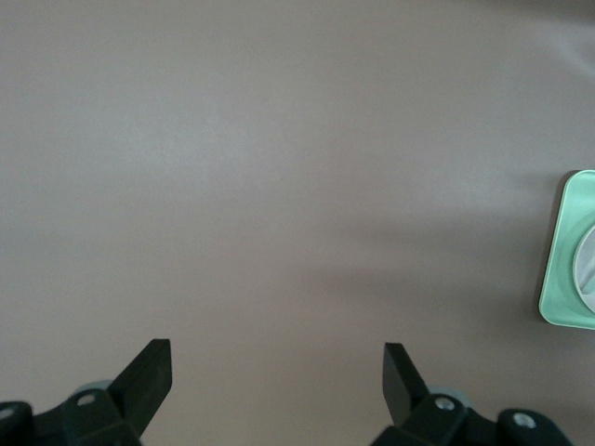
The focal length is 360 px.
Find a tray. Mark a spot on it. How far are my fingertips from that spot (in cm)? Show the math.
Where the fingertips would meet: at (277, 363), depth ≈ 16.4 cm
Tray: at (562, 268), depth ≈ 60.7 cm
Forward = object depth − fingertip depth = 60.7 − 16.4 = 44.3 cm
Right of the fingertips ≈ 45.7 cm
Down from the fingertips ≈ 0.9 cm
Straight-line distance = √(forward² + right² + down²) = √(44.3² + 45.7² + 0.9²) = 63.7 cm
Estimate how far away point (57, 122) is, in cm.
57.7
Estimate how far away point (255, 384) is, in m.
0.629
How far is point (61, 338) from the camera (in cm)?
61.6
